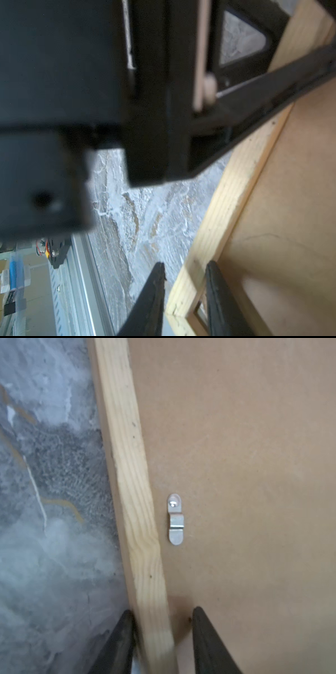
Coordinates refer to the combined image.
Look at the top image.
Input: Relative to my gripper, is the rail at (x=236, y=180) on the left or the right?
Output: Right
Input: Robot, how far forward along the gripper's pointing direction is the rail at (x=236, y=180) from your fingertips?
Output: 2.0 cm
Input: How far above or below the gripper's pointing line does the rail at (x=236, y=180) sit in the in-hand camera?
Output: 3.8 cm up
